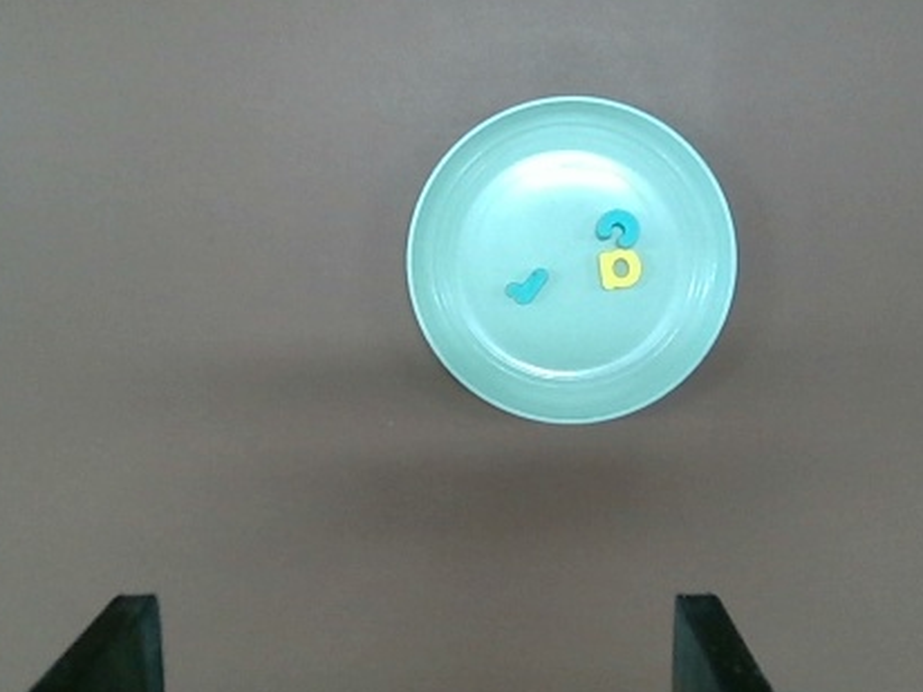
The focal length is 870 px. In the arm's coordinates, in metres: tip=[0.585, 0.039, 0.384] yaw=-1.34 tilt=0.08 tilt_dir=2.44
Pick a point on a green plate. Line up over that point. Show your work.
Green plate: at (570, 231)
Where the gripper would land: (497, 302)
Gap right in the picture ≈ 0.045 m
Gap up in the picture ≈ 0.043 m
Picture right, in the arm's axes = (cos(yaw), sin(yaw)) = (cos(-1.34), sin(-1.34)) = (0.229, -0.973)
Picture up, in the arm's axes = (-sin(yaw), cos(yaw)) = (0.973, 0.229)
Move = gap right * picture right + gap up * picture up = 0.045 * (0.229, -0.973) + 0.043 * (0.973, 0.229) = (0.052, -0.034) m
Target = tip + move = (0.585, 0.039) + (0.052, -0.034) = (0.637, 0.005) m
Distance to move = sqrt(0.052^2 + (-0.034)^2) = 0.062 m
Lined up to begin with (within 0.02 m)? 0.062 >= 0.02, so no
